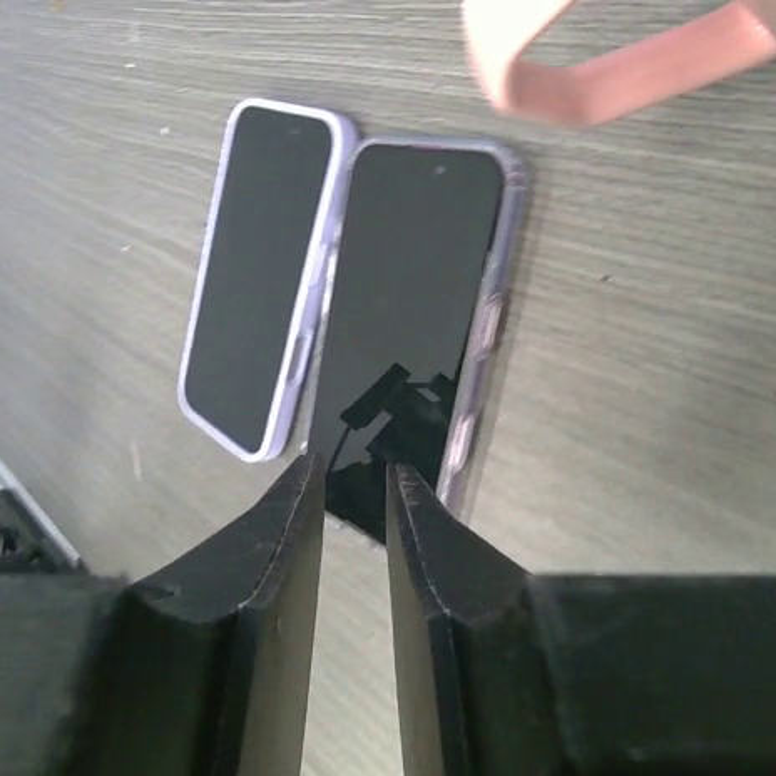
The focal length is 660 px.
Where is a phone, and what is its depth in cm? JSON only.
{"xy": [285, 154], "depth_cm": 26.8}
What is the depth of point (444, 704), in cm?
5.5
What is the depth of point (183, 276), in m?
0.344
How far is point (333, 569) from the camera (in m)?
0.281
